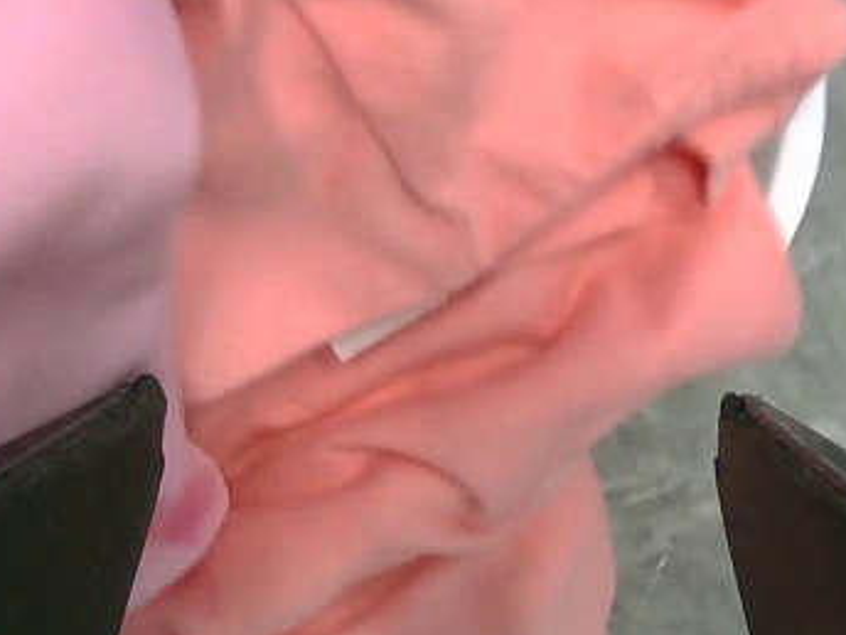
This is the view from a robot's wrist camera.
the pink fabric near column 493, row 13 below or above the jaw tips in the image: Above.
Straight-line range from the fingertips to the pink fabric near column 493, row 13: 6.6 cm.
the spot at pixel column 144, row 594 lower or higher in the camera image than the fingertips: Lower.
